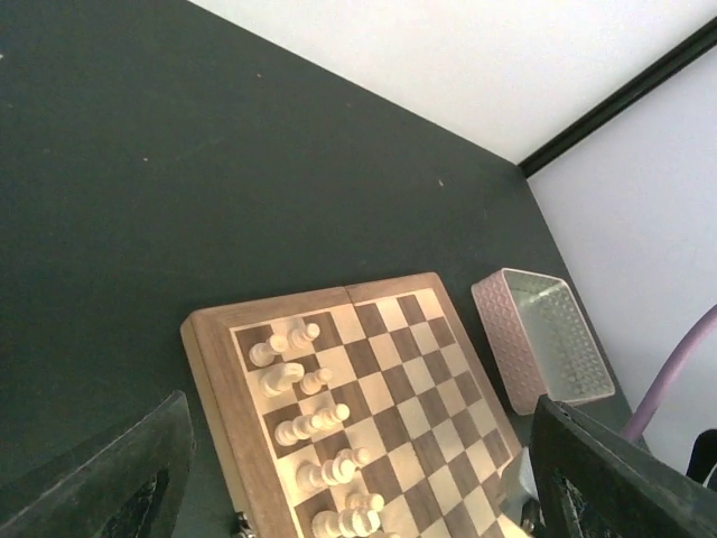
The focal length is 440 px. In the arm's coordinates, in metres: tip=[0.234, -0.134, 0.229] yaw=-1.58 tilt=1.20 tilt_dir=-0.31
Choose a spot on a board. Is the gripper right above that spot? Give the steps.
Board: pixel (429, 419)
Spot straight below the gripper: (119, 526)
Error right in the picture ~ 0.218 m
Error up in the picture ~ 0.099 m
Picture right, in the arm's axes = (cos(yaw), sin(yaw)) = (cos(-1.58), sin(-1.58)) = (-0.009, -1.000)
Picture up, in the arm's axes = (-sin(yaw), cos(yaw)) = (1.000, -0.009)
Move = error right * picture right + error up * picture up = 0.218 * (-0.009, -1.000) + 0.099 * (1.000, -0.009) = (0.097, -0.219) m
Goal = tip + move = (0.234, -0.134) + (0.097, -0.219) = (0.331, -0.353) m
Length of the move = sqrt(0.097**2 + (-0.219)**2) = 0.240 m
Lined up (within 0.02 m)? 0.240 >= 0.02, so no
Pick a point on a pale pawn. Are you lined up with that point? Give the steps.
Pale pawn: pixel (262, 353)
Spot straight below the gripper: (119, 526)
Error right in the picture ~ 0.052 m
Error up in the picture ~ 0.107 m
Picture right, in the arm's axes = (cos(yaw), sin(yaw)) = (cos(-1.58), sin(-1.58)) = (-0.009, -1.000)
Picture up, in the arm's axes = (-sin(yaw), cos(yaw)) = (1.000, -0.009)
Move = error right * picture right + error up * picture up = 0.052 * (-0.009, -1.000) + 0.107 * (1.000, -0.009) = (0.107, -0.053) m
Goal = tip + move = (0.234, -0.134) + (0.107, -0.053) = (0.341, -0.187) m
Length of the move = sqrt(0.107**2 + (-0.053)**2) = 0.119 m
Lined up (within 0.02 m)? 0.119 >= 0.02, so no
